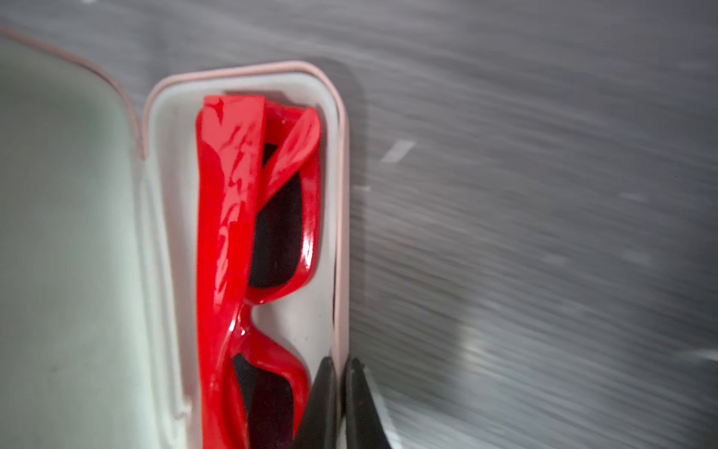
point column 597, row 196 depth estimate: 7.2 centimetres
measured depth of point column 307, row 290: 8.9 centimetres
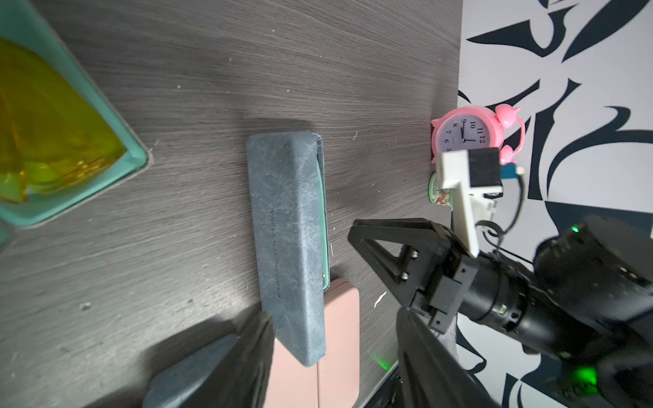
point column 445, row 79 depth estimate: 45.2 centimetres
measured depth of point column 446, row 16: 42.3 centimetres
